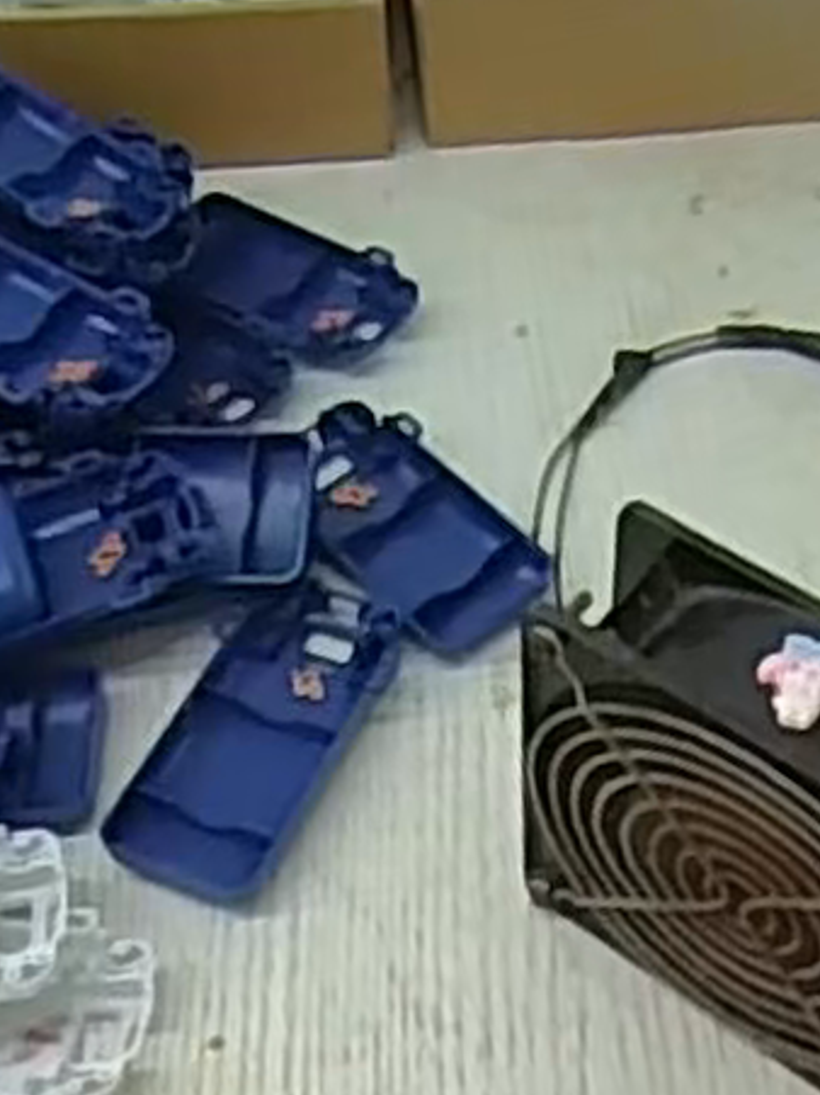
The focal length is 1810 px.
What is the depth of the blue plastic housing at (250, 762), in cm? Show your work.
Opposite edges: (351, 591), (162, 887)
True size ≈ 9.4 cm
Size in pixels = √((351 - 162)² + (887 - 591)²) = 351 px
Depth = focal length · true size / size in pixels = 1810 · 9.4 / 351 = 48.5 cm
